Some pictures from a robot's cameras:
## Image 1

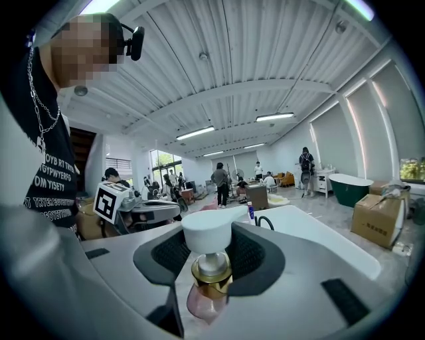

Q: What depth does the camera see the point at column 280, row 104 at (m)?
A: 2.16
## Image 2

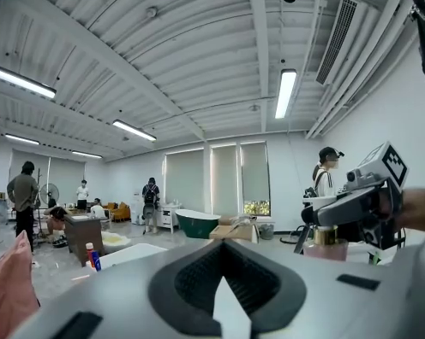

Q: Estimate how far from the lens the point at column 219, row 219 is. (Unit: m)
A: 2.80
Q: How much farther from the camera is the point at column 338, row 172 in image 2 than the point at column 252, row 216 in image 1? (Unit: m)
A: 0.92
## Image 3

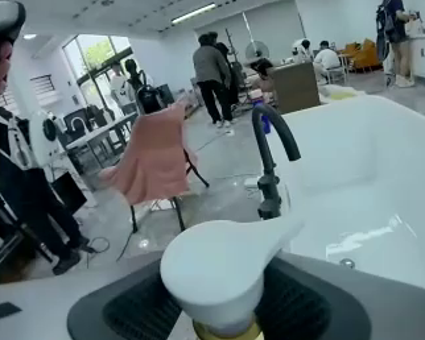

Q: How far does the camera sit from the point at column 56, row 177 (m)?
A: 1.85
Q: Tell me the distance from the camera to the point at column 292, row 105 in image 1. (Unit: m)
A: 2.20
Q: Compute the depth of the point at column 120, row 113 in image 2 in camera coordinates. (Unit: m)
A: 2.43
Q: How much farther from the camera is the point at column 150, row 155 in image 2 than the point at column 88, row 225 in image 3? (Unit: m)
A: 2.63
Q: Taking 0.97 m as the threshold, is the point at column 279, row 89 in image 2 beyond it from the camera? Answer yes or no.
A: yes
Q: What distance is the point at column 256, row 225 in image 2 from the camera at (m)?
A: 1.97
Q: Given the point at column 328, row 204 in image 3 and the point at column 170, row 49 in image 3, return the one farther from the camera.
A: point at column 170, row 49 in image 3
